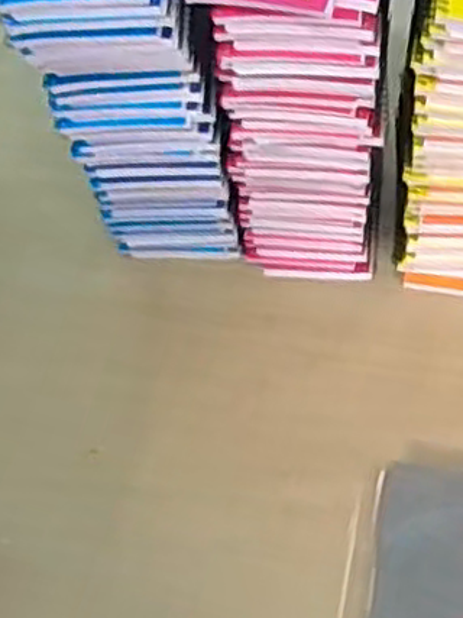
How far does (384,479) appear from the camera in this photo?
63.5cm

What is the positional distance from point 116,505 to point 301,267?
21.4 centimetres

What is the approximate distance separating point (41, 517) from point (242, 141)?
0.913 ft

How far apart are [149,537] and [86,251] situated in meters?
0.23

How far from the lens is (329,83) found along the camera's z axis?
0.54m

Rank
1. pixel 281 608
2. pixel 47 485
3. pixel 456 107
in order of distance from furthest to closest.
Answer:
pixel 47 485, pixel 281 608, pixel 456 107

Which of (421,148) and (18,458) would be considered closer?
(421,148)

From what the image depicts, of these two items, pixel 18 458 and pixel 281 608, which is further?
pixel 18 458

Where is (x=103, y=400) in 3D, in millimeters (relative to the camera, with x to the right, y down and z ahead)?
(-88, 62, 697)

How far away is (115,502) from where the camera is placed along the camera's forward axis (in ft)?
2.17

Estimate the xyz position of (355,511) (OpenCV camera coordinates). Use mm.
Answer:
(80, 129, 622)

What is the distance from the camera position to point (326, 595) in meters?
0.60

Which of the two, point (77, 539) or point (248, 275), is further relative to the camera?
point (248, 275)

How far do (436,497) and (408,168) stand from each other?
218mm

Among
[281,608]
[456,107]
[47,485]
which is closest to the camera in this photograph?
[456,107]

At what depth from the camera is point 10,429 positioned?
69.8cm

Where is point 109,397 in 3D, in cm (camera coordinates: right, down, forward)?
(-8.4, 6.0, 69.7)

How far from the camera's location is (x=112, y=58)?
561 mm

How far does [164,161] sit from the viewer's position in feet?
2.12

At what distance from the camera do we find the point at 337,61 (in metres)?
0.53

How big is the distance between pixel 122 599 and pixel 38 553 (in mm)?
64

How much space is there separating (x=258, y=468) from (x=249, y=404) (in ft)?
0.15

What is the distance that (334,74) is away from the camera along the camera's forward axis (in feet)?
1.75
